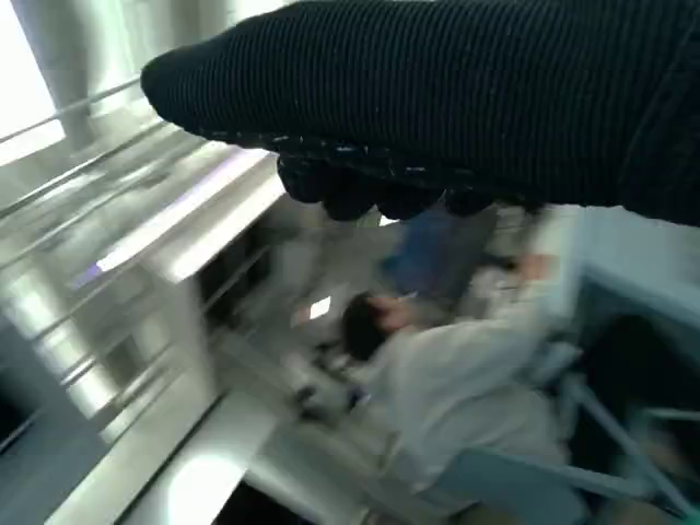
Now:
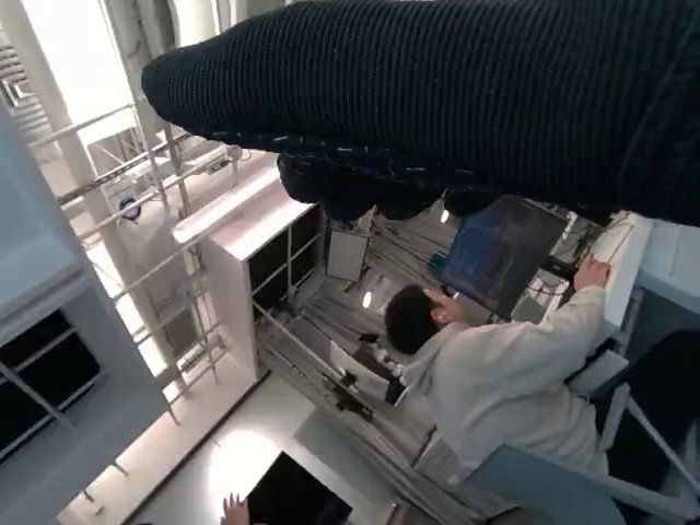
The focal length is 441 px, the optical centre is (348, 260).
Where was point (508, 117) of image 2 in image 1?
on the gripper
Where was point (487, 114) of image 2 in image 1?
on the gripper
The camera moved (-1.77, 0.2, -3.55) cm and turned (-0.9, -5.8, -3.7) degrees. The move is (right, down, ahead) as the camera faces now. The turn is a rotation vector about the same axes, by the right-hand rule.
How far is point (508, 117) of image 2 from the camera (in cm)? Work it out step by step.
Match in image 1: it moves with the camera, so can't triangulate
Depth ~ 6.2 cm
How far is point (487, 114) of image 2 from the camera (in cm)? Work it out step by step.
Match in image 1: it moves with the camera, so can't triangulate
Depth ~ 6.2 cm
